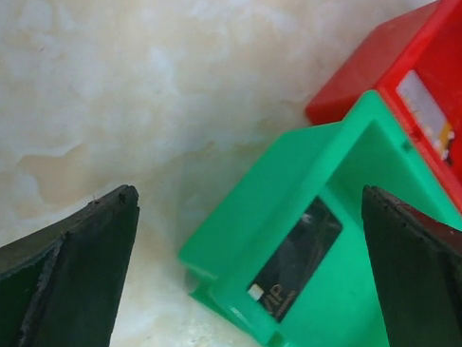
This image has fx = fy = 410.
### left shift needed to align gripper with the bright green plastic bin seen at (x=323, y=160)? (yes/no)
no

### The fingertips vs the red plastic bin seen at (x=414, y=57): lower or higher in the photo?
lower

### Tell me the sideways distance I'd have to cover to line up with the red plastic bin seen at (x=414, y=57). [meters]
right by 0.085

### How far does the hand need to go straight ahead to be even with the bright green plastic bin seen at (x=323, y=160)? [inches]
1.0

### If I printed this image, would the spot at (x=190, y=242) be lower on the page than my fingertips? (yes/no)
yes

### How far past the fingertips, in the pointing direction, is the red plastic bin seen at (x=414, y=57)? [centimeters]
8.8

